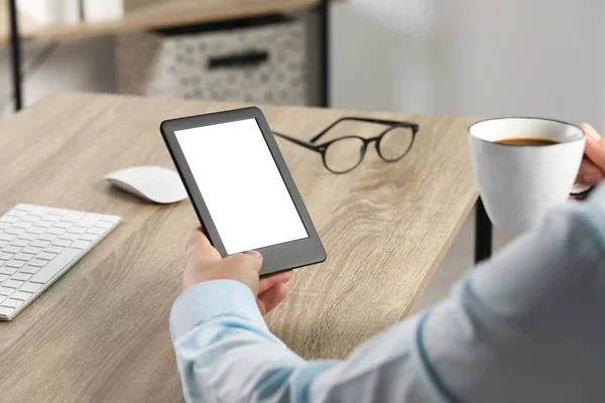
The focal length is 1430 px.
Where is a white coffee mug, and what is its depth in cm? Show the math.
Pixel: (524, 167)
Endpoints: (485, 209), (568, 123)
Apparent size = sqrt((568 - 485)^2 + (209 - 123)^2) = 120 px
Actual size ≈ 11.4 cm
Depth = focal length * actual size / apparent size = 1430 * 11.4 / 120 = 135.8 cm
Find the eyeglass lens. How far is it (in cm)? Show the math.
Pixel: (344, 154)
Endpoints: (326, 165), (363, 142)
Apparent size = sqrt((363 - 326)^2 + (165 - 142)^2) = 44 px
Actual size ≈ 5.2 cm
Depth = focal length * actual size / apparent size = 1430 * 5.2 / 44 = 169.0 cm
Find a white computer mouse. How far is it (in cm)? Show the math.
Pixel: (149, 183)
Endpoints: (106, 175), (186, 190)
Apparent size = sqrt((186 - 106)^2 + (190 - 175)^2) = 81 px
Actual size ≈ 8.9 cm
Depth = focal length * actual size / apparent size = 1430 * 8.9 / 81 = 157.1 cm
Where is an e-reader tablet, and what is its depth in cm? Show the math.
Pixel: (243, 188)
Endpoints: (191, 118), (301, 265)
Apparent size = sqrt((301 - 191)^2 + (265 - 118)^2) = 184 px
Actual size ≈ 17.5 cm
Depth = focal length * actual size / apparent size = 1430 * 17.5 / 184 = 136.0 cm
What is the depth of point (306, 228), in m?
1.362
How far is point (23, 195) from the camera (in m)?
1.564
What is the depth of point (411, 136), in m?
1.740
